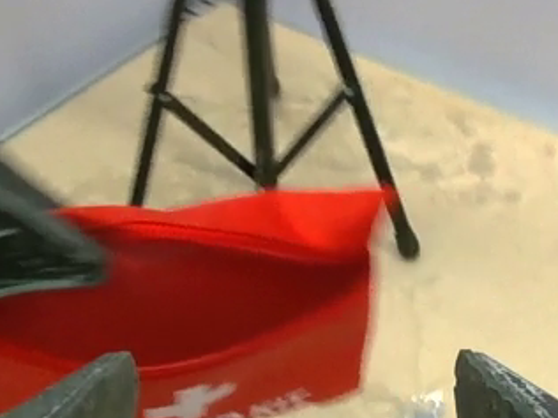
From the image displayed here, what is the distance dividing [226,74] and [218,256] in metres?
0.56

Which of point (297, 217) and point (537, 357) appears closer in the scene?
point (297, 217)

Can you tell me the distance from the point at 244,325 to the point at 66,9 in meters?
0.63

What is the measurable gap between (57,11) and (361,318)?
0.62 m

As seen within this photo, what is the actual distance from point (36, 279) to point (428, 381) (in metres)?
0.34

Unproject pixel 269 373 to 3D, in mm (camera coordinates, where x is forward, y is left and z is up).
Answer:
(279, 4, -67)

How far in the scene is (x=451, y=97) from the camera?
2.430ft

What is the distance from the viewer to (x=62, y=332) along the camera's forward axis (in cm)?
25.4

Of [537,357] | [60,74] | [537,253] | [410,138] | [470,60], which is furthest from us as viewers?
[60,74]

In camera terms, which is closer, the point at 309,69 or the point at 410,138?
the point at 410,138

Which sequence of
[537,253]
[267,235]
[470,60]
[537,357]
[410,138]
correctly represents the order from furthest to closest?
1. [470,60]
2. [410,138]
3. [537,253]
4. [537,357]
5. [267,235]

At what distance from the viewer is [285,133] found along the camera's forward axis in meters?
0.71

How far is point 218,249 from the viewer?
253mm

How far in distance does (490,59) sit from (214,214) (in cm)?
56.2

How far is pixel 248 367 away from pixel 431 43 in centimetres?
58.4

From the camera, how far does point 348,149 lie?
0.69 m

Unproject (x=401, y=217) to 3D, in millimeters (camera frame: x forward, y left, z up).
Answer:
(567, -100, -8)

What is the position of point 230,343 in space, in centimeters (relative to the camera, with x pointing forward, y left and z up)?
(26.3, 1.9, -5.2)

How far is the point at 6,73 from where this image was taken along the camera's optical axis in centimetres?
76.0

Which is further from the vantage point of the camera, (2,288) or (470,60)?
(470,60)

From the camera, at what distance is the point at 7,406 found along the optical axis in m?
0.27

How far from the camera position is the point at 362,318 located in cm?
28.5

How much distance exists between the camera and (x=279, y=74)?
2.555 ft
